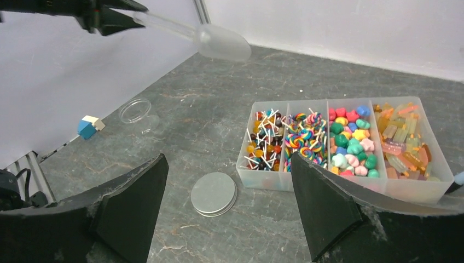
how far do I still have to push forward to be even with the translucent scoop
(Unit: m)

0.307

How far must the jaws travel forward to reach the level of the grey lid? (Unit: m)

0.094

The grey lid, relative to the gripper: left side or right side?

left

